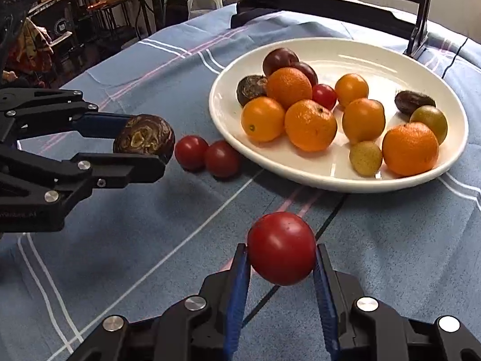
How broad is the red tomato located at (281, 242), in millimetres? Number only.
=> 29
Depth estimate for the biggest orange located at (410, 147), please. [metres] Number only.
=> 0.184
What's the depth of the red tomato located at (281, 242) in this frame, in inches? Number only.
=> 4.3
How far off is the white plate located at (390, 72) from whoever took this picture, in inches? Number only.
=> 12.0
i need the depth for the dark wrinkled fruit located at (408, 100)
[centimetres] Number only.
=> 23.7
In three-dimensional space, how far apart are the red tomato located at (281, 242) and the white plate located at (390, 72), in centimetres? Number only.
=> 28.9
